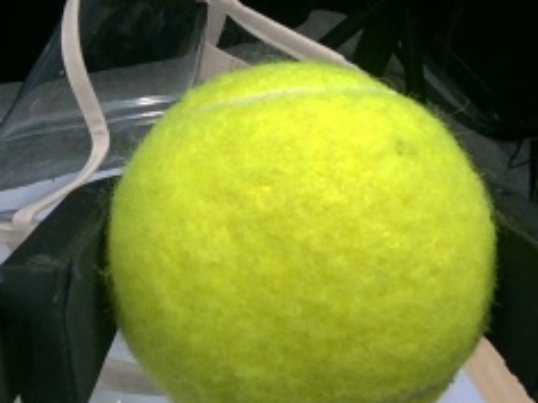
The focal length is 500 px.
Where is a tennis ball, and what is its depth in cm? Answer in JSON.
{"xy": [299, 233], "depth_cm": 6.6}
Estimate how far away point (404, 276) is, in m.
0.07
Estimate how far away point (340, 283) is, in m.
0.07
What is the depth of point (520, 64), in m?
1.40
